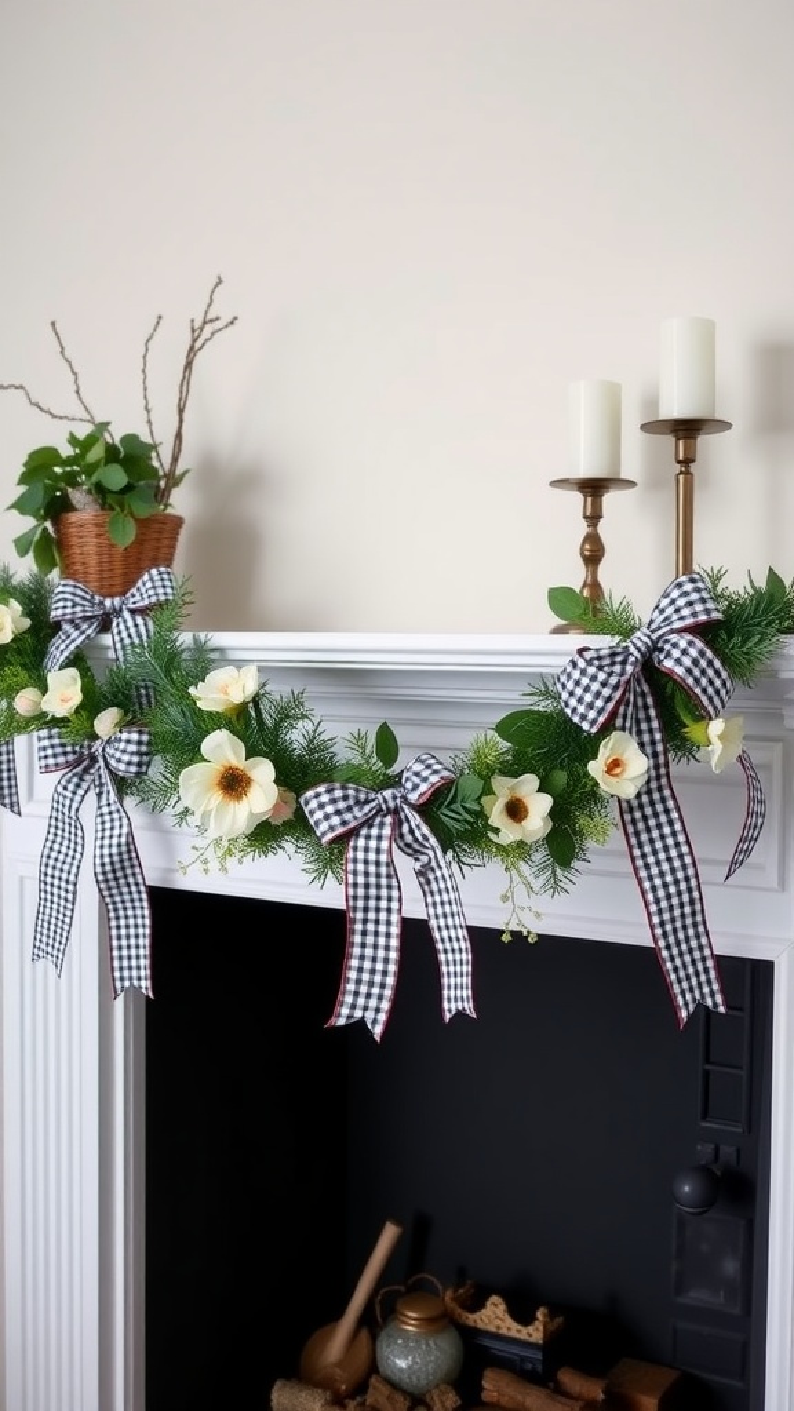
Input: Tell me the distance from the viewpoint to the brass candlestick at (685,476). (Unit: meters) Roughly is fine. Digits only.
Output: 1.82
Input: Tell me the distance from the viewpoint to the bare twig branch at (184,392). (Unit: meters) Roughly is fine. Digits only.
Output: 2.17
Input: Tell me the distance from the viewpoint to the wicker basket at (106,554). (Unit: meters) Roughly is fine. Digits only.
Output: 2.02
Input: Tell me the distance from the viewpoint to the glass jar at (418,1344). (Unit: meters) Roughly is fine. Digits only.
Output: 2.13
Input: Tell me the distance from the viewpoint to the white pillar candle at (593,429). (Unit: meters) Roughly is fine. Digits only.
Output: 1.83
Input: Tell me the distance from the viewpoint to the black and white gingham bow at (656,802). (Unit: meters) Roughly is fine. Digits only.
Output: 1.67
